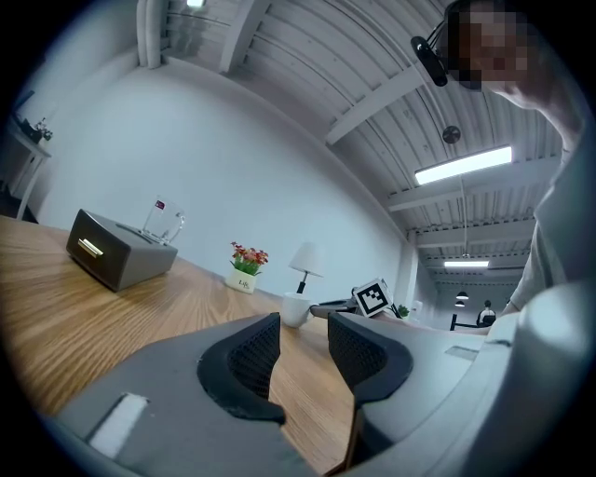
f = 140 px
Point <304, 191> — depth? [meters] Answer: I'd estimate 1.610 meters.
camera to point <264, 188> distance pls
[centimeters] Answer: 136.3 centimeters or so.
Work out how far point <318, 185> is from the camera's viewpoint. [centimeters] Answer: Close to 171.3 centimeters.
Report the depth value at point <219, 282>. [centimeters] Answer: I'd say 50.8 centimeters.
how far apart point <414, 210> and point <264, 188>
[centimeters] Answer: About 322.6 centimeters apart.
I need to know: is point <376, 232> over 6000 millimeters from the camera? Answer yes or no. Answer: no
